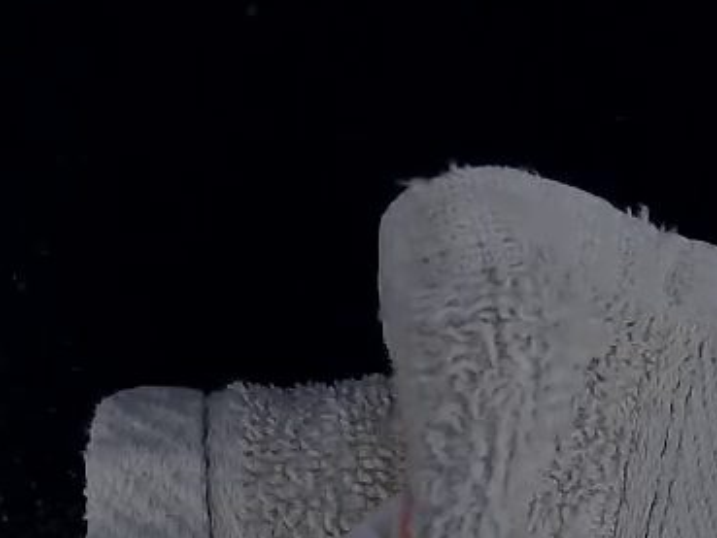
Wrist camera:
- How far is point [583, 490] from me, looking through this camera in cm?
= 13.0
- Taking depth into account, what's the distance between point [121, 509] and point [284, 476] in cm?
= 2.1
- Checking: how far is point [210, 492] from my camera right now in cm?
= 12.8
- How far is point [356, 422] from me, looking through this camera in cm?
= 13.3
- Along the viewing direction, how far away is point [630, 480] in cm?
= 13.2
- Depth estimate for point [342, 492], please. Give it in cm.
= 12.9
